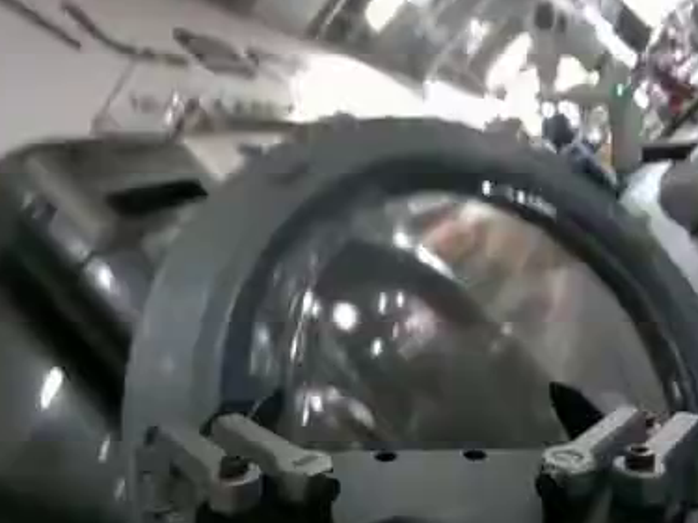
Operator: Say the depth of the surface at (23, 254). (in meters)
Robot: 0.569
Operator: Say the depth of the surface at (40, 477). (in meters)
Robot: 0.391
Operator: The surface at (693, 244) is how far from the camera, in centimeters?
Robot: 277.3
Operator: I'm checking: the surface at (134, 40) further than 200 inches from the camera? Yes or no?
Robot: No.
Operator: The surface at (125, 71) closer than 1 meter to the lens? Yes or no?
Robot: No.
